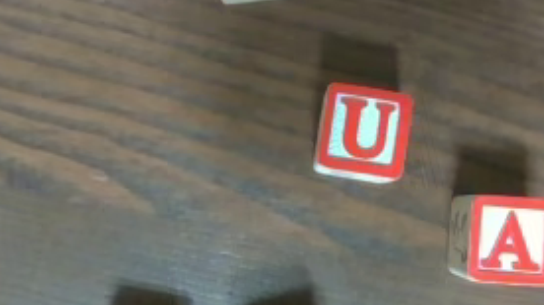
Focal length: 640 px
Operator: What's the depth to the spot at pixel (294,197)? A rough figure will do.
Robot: 25 cm
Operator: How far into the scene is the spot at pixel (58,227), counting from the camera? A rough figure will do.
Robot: 25 cm
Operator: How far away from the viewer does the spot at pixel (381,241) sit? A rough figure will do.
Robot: 25 cm
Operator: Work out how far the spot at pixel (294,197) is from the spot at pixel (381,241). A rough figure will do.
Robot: 4 cm
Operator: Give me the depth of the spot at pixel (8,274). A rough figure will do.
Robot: 25 cm
